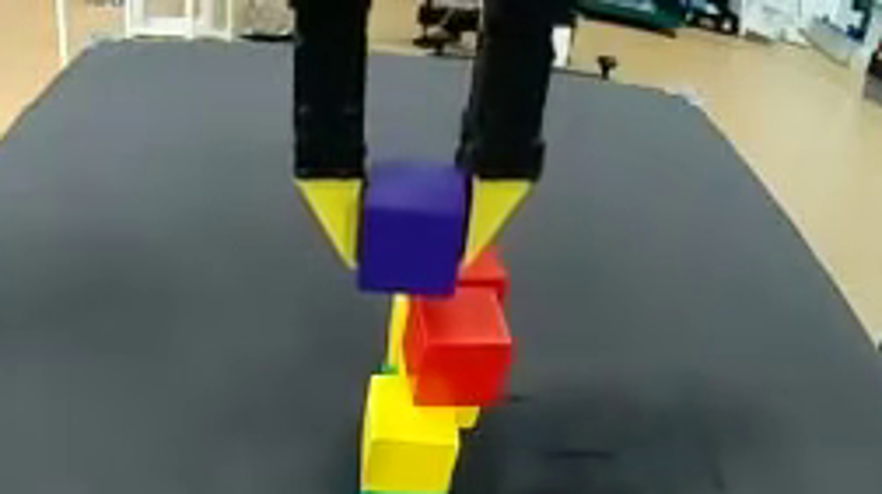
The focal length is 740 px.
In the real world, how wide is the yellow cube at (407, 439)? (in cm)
3.1 centimetres

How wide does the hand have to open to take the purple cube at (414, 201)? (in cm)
3.1 centimetres

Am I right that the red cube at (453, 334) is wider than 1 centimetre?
Yes

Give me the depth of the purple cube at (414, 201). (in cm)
21.4 centimetres

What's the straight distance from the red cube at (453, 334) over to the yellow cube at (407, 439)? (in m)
0.038 metres

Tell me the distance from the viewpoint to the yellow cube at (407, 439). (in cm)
24.2 centimetres

